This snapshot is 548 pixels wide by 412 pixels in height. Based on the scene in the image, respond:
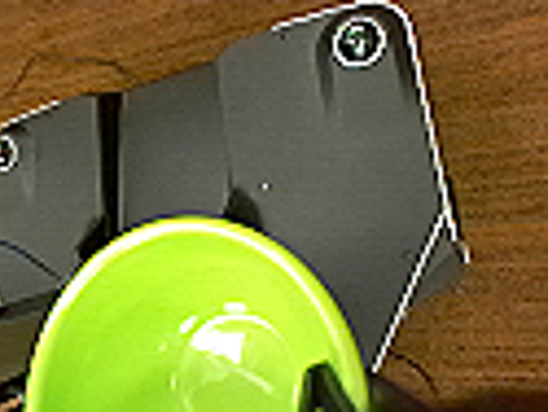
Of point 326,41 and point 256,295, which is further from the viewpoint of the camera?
point 326,41

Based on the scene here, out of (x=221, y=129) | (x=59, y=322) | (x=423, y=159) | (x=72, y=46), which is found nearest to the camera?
(x=59, y=322)

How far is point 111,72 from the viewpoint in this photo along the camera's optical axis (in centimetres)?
69.4

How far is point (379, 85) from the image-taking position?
0.42 m

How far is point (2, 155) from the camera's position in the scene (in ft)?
1.99

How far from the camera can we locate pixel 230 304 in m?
0.17

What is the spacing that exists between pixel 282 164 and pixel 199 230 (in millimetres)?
314

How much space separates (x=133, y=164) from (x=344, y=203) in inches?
12.77

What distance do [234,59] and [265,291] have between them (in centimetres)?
39.2

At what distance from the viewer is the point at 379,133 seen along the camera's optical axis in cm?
41.6

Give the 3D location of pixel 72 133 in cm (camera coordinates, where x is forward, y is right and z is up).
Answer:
(57.3, -29.0, 10.4)

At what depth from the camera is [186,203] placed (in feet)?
1.74

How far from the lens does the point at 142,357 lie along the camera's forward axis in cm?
16.4

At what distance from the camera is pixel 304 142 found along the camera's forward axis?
44.5 cm

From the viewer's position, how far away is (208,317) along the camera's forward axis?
171mm

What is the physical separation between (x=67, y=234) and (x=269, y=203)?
1.008 ft

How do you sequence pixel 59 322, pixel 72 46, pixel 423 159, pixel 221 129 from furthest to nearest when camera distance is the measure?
pixel 72 46
pixel 221 129
pixel 423 159
pixel 59 322

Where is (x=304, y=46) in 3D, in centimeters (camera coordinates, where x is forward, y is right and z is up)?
(45.1, 3.5, 18.3)

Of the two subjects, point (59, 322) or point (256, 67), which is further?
point (256, 67)

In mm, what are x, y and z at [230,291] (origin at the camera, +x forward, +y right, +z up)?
(166, -18, -36)

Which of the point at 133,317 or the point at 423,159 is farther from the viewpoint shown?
the point at 423,159

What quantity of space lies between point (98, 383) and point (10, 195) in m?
0.57

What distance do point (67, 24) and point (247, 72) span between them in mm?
551
